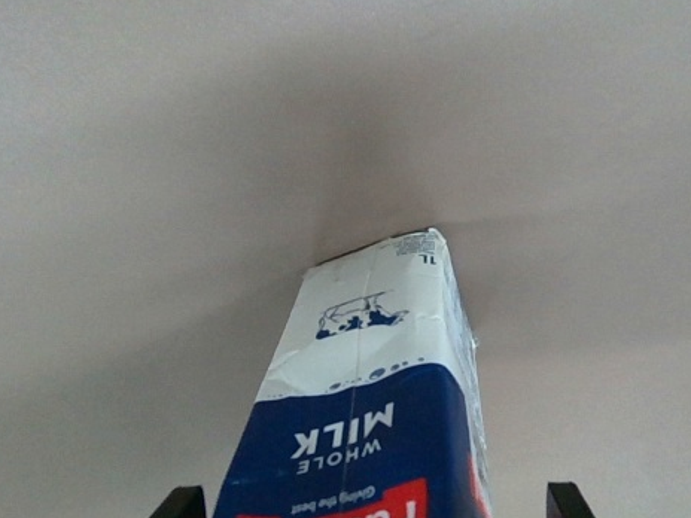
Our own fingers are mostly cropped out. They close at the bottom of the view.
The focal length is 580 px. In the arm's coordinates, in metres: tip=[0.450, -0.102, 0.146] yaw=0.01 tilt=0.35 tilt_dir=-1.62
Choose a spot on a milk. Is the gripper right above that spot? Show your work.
Milk: at (368, 447)
Going straight down, the gripper lands at: (395, 270)
Offset right in the image ≈ -0.001 m
Offset up in the image ≈ 0.019 m, after correcting for the viewing angle (in raw pixels, the point is below the landing spot)
Image right, in the arm's axes = (cos(yaw), sin(yaw)) = (cos(0.01), sin(0.01)) = (1.000, 0.010)
Image up, in the arm's axes = (-sin(yaw), cos(yaw)) = (-0.010, 1.000)
Move = offset right × image right + offset up × image up = -0.001 × (1.000, 0.010) + 0.019 × (-0.010, 1.000) = (-0.001, 0.019) m
Goal = tip + move = (0.450, -0.102) + (-0.001, 0.019) = (0.449, -0.083) m
Distance to move = √((-0.001)² + 0.019²) = 0.019 m
Lined up (within 0.02 m)? 0.019 < 0.02, so yes
